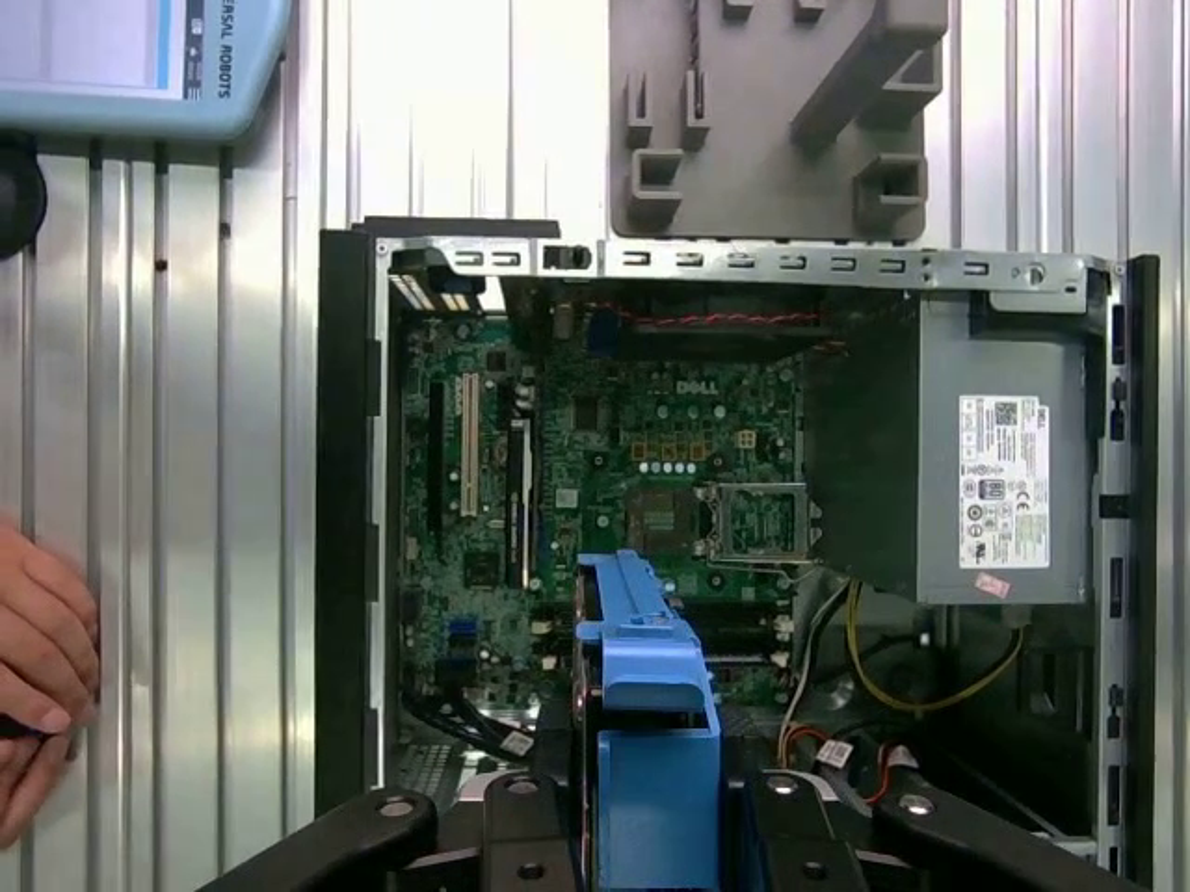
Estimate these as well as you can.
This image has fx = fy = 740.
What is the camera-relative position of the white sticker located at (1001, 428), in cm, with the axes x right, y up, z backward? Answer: 18.4, 1.2, -32.9
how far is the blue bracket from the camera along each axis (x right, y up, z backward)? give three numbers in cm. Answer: 1.2, -5.4, -12.6
